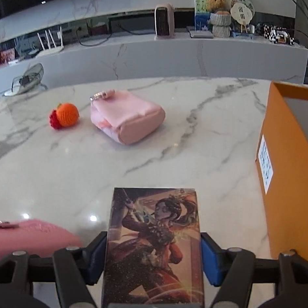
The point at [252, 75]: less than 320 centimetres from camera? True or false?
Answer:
True
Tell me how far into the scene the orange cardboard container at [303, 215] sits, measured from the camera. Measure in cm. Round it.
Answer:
That's 15 centimetres.
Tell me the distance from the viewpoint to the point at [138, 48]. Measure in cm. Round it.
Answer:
Around 147 centimetres.
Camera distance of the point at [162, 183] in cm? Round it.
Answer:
It's roughly 30 centimetres from the lens.
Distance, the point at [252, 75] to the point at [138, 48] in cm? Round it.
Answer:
About 77 centimetres, straight-line.
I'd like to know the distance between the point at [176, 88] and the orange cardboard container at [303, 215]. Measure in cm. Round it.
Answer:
About 43 centimetres, straight-line.
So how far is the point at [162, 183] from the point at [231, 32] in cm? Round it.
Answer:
I'd say 155 centimetres.
